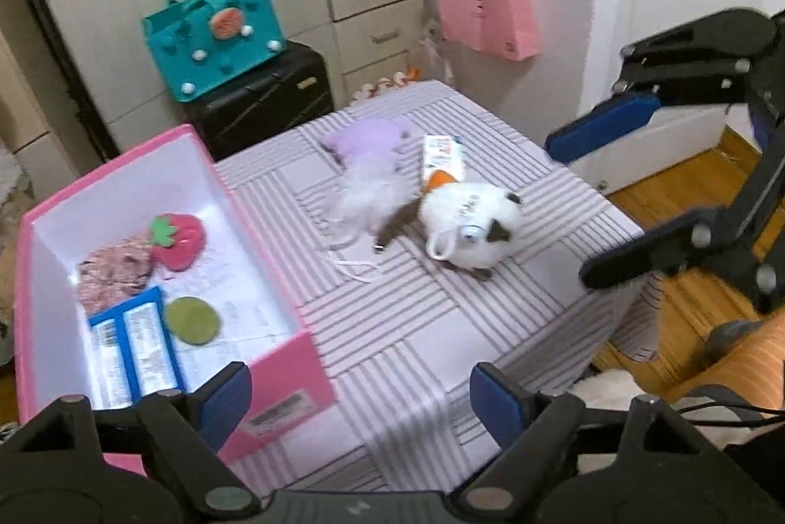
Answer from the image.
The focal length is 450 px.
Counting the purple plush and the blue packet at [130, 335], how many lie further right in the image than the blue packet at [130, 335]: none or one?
one
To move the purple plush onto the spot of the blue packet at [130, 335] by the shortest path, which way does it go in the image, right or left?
left
